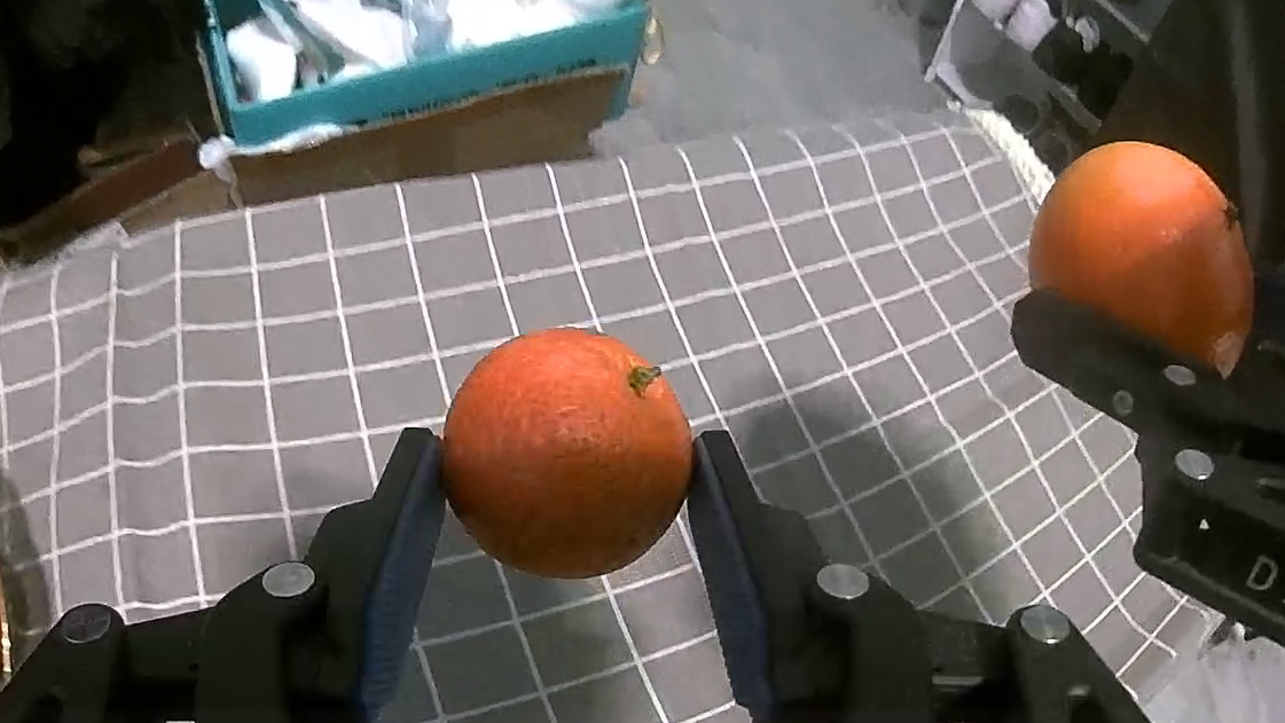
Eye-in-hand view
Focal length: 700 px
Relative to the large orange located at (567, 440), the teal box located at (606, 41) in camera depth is farther.
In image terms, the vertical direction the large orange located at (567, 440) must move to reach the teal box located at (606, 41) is up.
